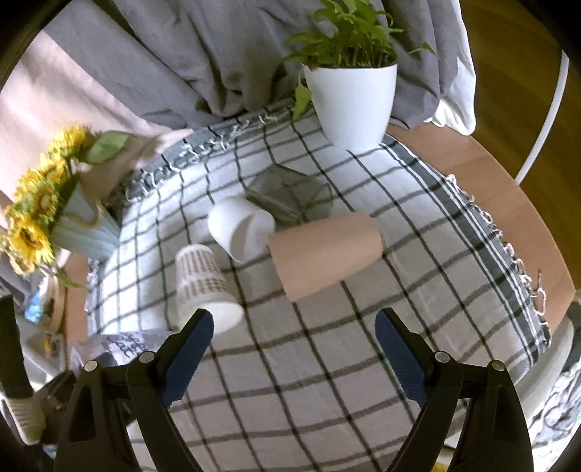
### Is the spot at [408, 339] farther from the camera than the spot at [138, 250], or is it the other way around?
The spot at [138, 250]

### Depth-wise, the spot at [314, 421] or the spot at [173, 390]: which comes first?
The spot at [173, 390]

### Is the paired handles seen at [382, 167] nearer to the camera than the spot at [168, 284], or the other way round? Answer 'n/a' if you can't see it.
n/a

